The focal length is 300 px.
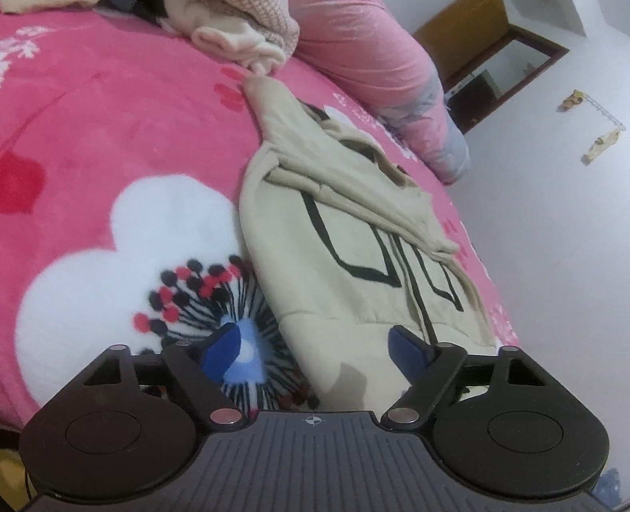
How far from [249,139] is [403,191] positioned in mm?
348

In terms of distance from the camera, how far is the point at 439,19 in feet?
5.493

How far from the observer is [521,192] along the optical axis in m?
1.481

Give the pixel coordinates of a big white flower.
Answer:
(125,244)

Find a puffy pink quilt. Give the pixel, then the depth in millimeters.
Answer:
(374, 67), 682 millimeters

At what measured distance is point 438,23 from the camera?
1.707m

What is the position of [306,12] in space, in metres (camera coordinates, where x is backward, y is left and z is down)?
(-0.535, 0.020, -0.573)

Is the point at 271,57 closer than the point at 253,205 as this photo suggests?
No

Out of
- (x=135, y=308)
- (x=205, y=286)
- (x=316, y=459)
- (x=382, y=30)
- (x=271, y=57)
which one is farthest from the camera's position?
(x=382, y=30)

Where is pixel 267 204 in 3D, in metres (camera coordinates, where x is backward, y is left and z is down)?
(-0.255, 0.041, -0.044)

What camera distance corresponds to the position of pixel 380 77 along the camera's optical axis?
712mm

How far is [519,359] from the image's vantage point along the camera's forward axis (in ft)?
0.249

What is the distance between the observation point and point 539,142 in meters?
1.436

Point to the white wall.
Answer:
[574, 236]

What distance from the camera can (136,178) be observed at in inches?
6.90

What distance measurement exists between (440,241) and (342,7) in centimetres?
58.5

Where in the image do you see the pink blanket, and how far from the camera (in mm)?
[113, 128], 179 mm

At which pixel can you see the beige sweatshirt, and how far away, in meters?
(354,244), 0.313 meters

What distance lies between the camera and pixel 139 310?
0.135 metres

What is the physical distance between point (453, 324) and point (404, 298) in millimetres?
108

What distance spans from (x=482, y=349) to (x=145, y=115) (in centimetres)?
53.3

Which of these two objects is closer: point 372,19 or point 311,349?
point 311,349
